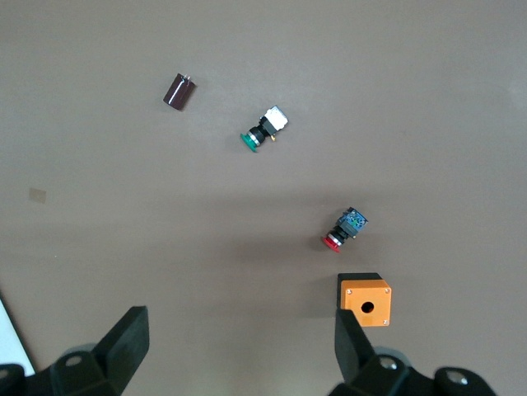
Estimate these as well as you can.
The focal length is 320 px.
In image space, the end effector points at the dark cylindrical capacitor near (x=178, y=94) after moving up.
Moving straight along its axis, the tool tip reaches the level of the dark cylindrical capacitor near (x=178, y=94) after 37.4 centimetres.
In this image, the dark cylindrical capacitor near (x=178, y=94) sits on the gripper's left.
